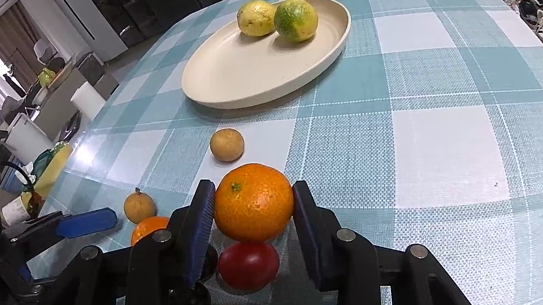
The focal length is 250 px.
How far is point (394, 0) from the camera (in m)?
0.25
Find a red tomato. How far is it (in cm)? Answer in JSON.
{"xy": [246, 265], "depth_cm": 10.9}
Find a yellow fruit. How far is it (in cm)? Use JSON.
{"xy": [225, 144], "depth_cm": 18.0}
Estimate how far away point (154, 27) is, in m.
2.32
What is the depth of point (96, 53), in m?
2.85
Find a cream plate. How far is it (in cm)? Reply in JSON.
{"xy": [235, 69], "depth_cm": 28.3}
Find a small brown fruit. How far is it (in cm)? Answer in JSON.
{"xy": [140, 206], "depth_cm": 17.5}
